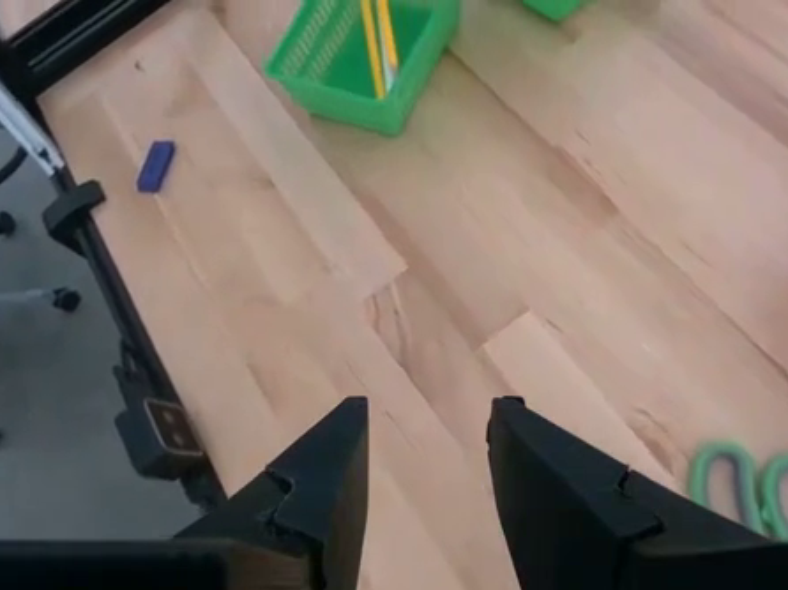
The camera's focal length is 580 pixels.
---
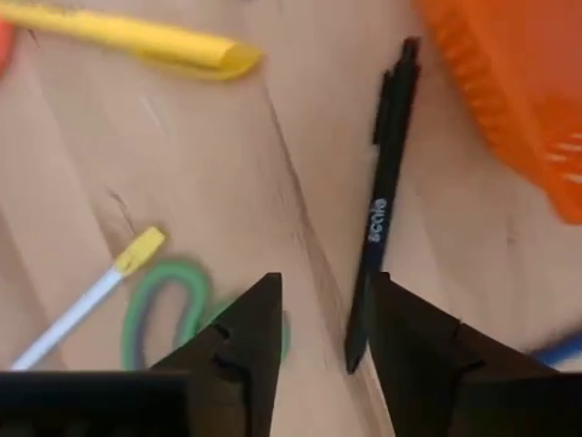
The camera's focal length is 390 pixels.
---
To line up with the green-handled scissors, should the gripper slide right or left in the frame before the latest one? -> right
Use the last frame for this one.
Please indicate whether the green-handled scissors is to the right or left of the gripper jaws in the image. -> left
